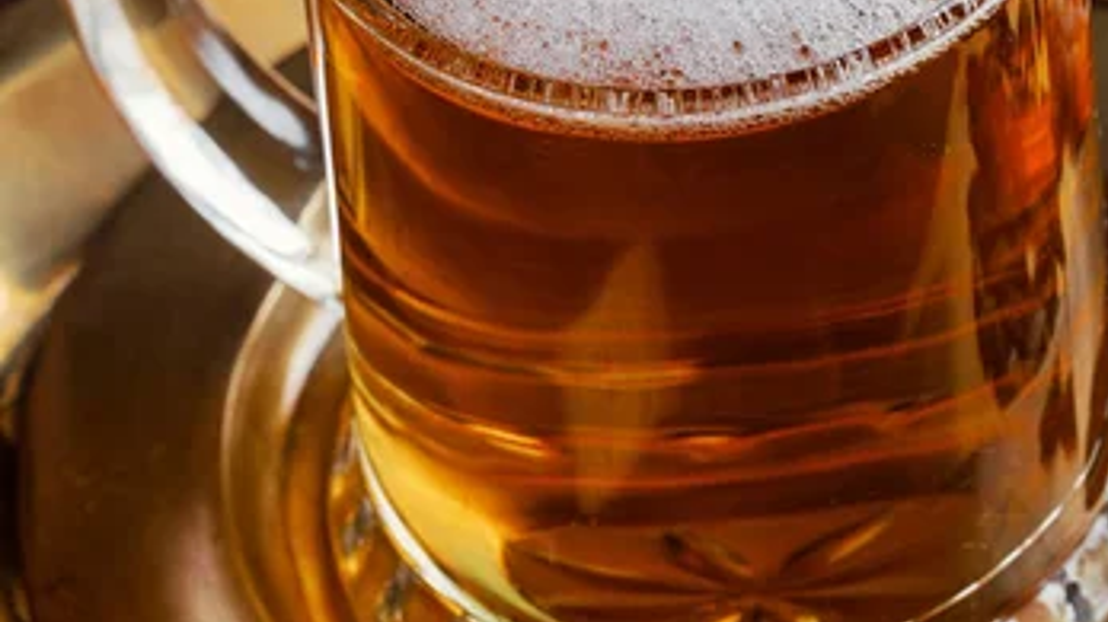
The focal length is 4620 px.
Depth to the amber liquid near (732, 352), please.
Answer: 520 mm
